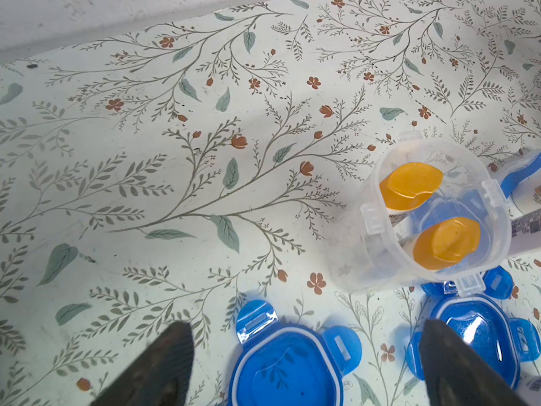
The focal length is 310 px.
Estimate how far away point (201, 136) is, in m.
0.31
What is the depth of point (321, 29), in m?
0.40
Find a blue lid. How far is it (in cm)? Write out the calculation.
Pixel: (292, 366)
Endpoints: (233, 370), (342, 402)
Size in the image = sqrt((342 - 233)**2 + (402 - 370)**2) = 114 px
Real size ~ 8.4 cm
Depth = focal length * real size / size in the image = 310 * 8.4 / 114 = 22.8 cm
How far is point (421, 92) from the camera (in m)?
0.39
